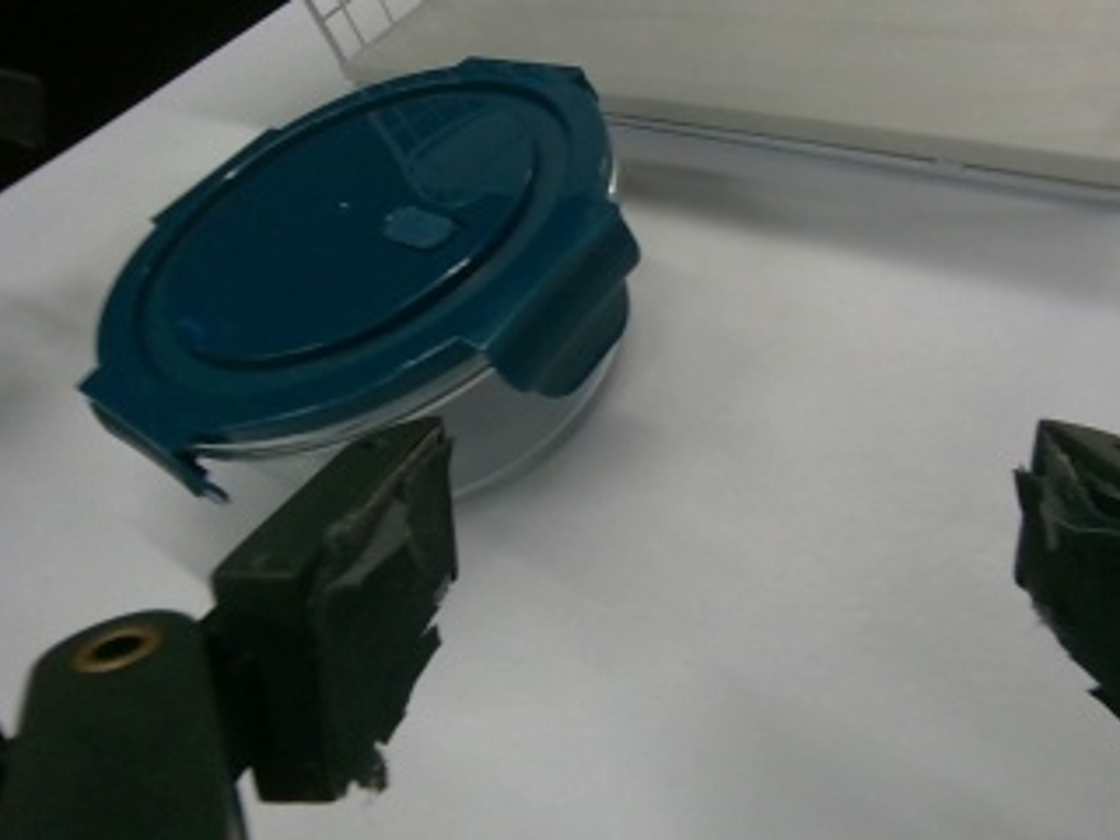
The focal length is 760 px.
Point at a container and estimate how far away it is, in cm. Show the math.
Position in the image: (376, 281)
Edge pixels: (89, 375), (631, 235)
Apparent size = √((631 − 89)² + (375 − 235)²) = 560 px
Real size ≈ 14.4 cm
Depth = focal length × real size / apparent size = 760 × 14.4 / 560 = 19.5 cm
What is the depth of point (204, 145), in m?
0.42
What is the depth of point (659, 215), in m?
0.28
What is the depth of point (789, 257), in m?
0.26
